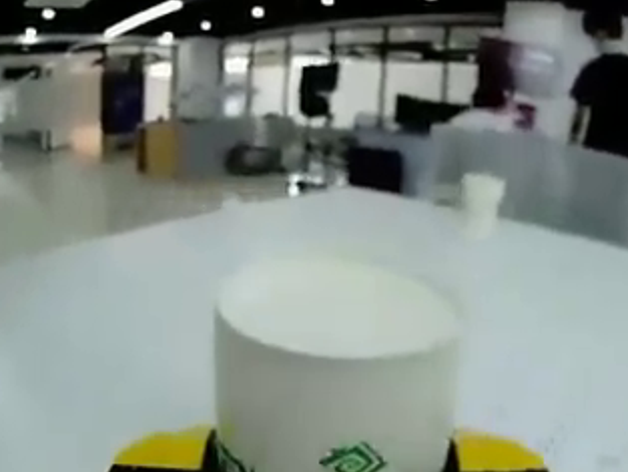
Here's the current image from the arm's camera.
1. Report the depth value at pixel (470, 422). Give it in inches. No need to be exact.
About 9 inches
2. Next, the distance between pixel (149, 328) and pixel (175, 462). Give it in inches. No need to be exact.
About 11 inches
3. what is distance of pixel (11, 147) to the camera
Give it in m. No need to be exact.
About 5.07 metres
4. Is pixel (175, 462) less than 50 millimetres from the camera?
No
